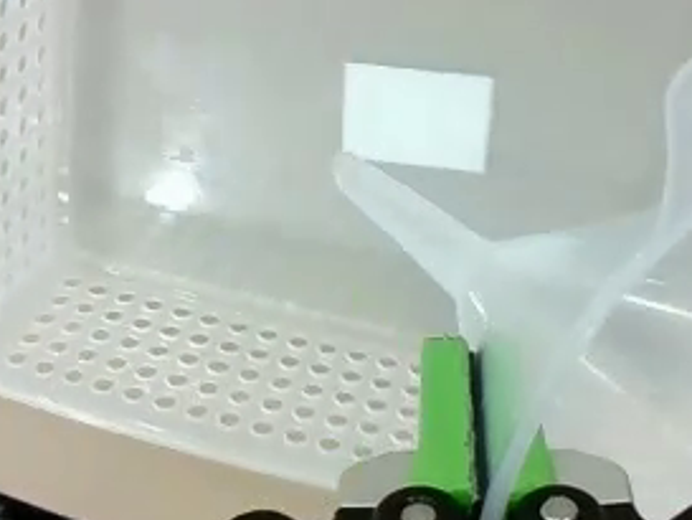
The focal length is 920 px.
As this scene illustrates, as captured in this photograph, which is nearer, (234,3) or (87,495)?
(234,3)

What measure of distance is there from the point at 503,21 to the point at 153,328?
0.573 ft

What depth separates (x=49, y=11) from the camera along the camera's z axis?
0.309m

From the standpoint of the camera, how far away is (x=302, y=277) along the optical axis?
35.6 centimetres

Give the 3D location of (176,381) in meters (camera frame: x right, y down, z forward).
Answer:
(-0.063, 0.045, 0.335)

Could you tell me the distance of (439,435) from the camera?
124mm

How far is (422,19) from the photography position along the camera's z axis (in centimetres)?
29.3

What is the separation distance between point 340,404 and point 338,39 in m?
0.131

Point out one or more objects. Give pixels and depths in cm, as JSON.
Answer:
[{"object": "white label", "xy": [419, 115], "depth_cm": 31.1}]

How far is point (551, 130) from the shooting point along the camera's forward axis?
303 mm

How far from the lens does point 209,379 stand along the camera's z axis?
1.100 feet

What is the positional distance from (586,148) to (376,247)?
8.7 cm

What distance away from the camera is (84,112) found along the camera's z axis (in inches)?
13.36

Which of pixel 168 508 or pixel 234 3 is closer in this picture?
pixel 234 3

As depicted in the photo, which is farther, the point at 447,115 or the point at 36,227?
the point at 36,227

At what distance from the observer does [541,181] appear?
0.314m

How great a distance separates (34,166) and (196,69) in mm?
73

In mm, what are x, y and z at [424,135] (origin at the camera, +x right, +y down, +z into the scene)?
(27, -43, 314)
